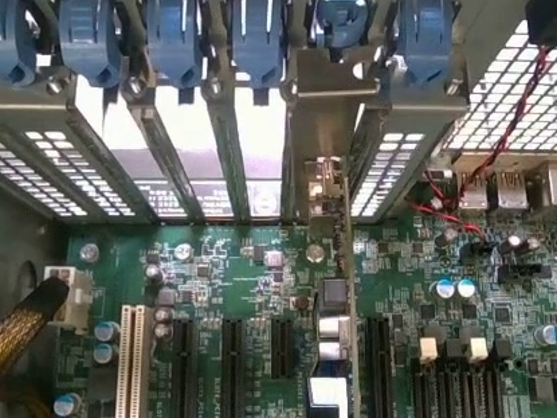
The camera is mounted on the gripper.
Input: Tell me the distance between pixel (416, 293) and the green motherboard at pixel (250, 272). Report lengths in inches.
Output: Around 3.0 inches
Input: What's the front-to-back distance from pixel (270, 38) to pixel (163, 222), relative to the camera? Report lengths in inches.
Output: Around 4.4 inches
Input: Which is farther from the spot the photo was taken from, the green motherboard at pixel (250, 272) or pixel (372, 178)?
Output: The green motherboard at pixel (250, 272)
